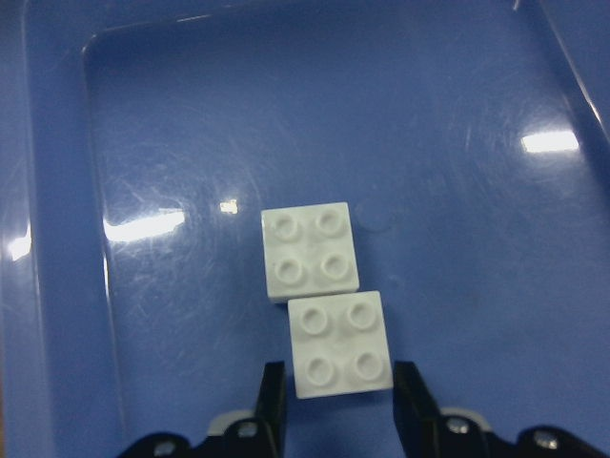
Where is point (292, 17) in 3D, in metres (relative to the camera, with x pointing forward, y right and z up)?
(0.208, -0.009, 0.098)

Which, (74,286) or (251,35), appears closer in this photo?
(74,286)

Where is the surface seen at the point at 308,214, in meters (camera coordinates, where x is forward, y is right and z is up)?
(0.158, -0.001, 0.004)

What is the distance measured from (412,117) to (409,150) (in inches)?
0.62

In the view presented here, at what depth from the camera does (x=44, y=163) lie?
164 mm

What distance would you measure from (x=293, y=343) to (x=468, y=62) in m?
0.149

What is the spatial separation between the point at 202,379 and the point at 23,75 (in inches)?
5.28

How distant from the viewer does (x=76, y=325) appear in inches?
6.08

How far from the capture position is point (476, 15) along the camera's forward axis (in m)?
0.209

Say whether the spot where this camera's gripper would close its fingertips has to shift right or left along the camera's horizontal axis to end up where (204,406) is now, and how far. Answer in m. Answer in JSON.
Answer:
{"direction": "left", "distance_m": 0.049}

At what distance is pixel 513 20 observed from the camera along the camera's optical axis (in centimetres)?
20.8

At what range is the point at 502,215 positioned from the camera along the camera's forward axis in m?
0.179

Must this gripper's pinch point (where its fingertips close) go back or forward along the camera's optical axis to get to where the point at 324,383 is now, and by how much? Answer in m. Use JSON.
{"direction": "back", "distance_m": 0.021}

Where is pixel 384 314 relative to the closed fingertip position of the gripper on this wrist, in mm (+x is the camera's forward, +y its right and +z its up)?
(8, 17, 26)

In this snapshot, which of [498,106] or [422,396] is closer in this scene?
[422,396]

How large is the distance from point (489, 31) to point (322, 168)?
10.6 cm

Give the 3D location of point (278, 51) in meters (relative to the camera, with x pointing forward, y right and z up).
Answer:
(0.202, -0.015, 0.080)

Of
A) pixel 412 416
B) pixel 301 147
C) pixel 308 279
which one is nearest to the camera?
pixel 412 416

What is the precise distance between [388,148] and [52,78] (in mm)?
143

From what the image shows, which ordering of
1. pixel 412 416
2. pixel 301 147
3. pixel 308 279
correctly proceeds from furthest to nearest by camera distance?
pixel 301 147, pixel 308 279, pixel 412 416

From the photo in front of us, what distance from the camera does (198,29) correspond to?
0.205 meters

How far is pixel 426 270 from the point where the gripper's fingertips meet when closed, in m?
0.056

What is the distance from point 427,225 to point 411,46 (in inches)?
3.41

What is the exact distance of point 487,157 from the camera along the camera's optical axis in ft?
0.613

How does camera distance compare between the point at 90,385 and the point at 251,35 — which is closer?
the point at 90,385

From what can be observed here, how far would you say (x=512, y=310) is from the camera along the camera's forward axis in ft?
0.551

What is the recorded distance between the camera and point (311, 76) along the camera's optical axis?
0.650ft
